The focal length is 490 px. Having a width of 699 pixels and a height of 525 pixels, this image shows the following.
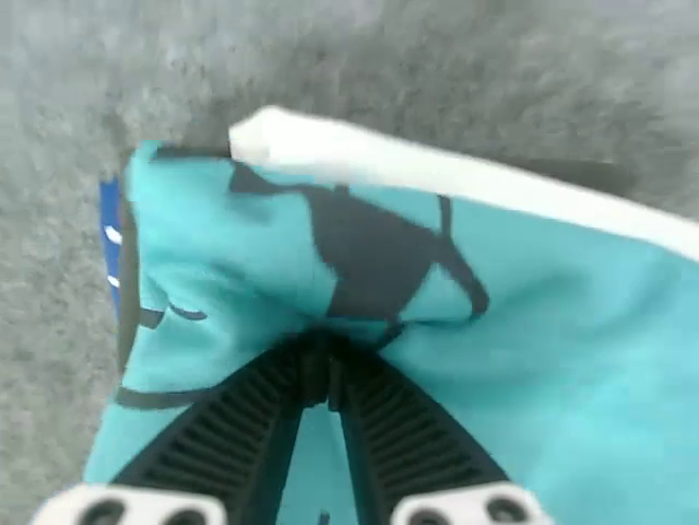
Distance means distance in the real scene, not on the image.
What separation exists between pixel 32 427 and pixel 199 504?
0.13 metres

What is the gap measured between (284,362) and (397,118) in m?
0.09

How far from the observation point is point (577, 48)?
174 mm

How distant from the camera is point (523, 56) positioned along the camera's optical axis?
172 mm

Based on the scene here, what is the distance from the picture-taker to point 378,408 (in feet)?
0.33

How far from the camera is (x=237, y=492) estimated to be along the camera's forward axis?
0.08 meters

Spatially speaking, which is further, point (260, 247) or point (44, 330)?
point (44, 330)

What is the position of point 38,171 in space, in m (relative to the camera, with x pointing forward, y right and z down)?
(0.151, -0.092, -0.026)

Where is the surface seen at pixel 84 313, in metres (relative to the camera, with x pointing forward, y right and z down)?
(0.168, -0.087, 0.019)

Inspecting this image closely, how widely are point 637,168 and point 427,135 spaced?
8.1 centimetres

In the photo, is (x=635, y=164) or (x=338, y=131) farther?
(x=635, y=164)

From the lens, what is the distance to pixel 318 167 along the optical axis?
0.14 meters

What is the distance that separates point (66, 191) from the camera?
15.3cm

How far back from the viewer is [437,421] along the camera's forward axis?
0.313 ft

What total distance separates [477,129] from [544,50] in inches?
1.42

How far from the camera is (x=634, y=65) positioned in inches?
7.01
